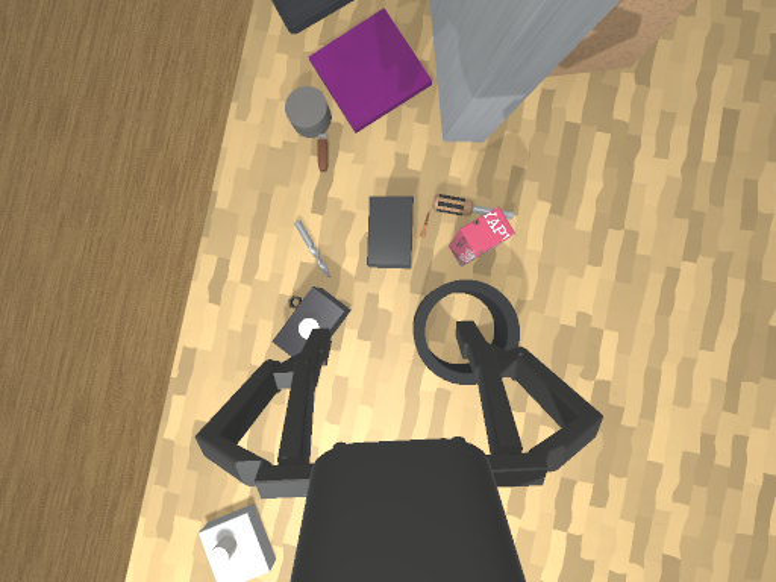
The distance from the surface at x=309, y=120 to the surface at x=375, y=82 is 3.3 inches.
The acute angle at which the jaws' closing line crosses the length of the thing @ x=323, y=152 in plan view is 89°.
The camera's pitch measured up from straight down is 4°.
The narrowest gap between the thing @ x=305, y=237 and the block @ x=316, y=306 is 0.5 inches.
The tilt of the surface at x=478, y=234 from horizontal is 0°.
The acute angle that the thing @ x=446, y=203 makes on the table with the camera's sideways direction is 11°.
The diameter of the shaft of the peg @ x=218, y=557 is 0.8 inches.
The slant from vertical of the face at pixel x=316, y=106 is 90°.
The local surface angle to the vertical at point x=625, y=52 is 0°.
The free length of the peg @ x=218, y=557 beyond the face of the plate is 0.7 inches.
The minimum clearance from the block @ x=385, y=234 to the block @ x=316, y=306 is 1.9 inches.
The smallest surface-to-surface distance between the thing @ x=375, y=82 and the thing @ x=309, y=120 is 0.4 inches.
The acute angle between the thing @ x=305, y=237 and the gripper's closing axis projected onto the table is 62°.
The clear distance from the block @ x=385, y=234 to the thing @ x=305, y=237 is 1.7 inches.
